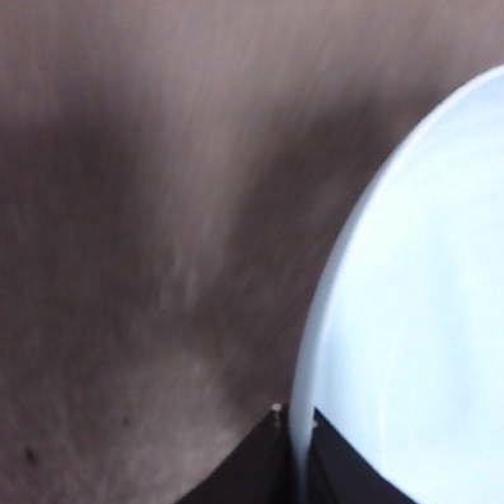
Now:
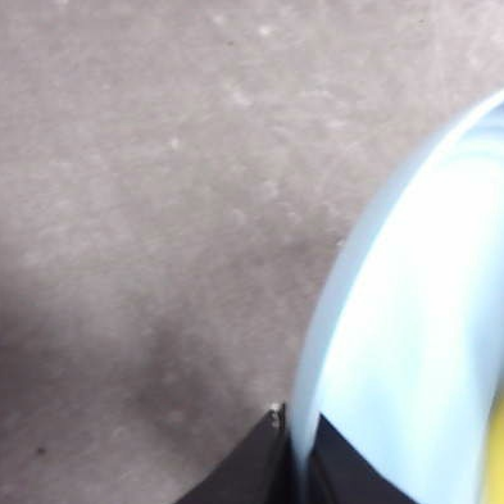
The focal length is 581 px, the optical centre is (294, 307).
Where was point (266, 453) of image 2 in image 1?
on the gripper
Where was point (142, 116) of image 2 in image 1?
out of view
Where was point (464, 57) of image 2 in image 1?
out of view
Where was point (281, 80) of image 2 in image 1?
out of view
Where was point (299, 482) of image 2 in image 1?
on the gripper
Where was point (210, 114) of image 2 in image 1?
out of view
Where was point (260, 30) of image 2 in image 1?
out of view
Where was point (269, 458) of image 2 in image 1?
on the gripper
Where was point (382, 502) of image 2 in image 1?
on the gripper
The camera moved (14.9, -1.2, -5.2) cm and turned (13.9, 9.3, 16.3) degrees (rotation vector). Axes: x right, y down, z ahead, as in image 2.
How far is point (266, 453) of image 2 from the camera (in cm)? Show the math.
Match in image 1: it moves with the camera, so can't triangulate
Depth ≈ 10.6 cm
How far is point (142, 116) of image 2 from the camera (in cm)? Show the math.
Match in image 1: out of view, so can't triangulate
Depth ≈ 40.0 cm
